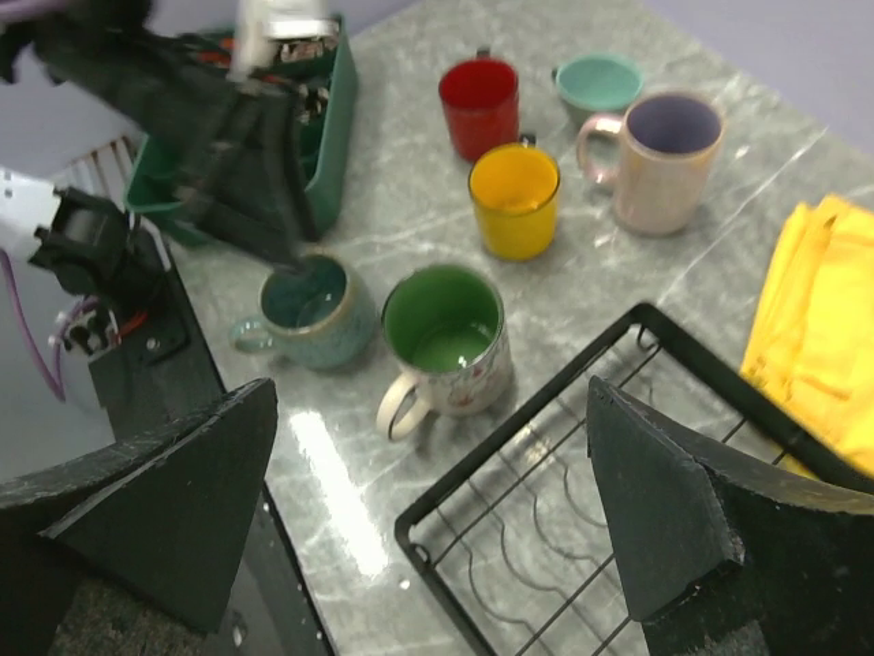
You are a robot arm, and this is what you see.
Query: Is the gripper's horizontal pixel coordinate smaller or larger than the grey-teal mug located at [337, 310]'s, when x is measured from the right edge of the camera image?
Result: Smaller
Query: If the gripper and the grey-teal mug were listed in the camera's left-to-right order, would the grey-teal mug come last?
Result: No
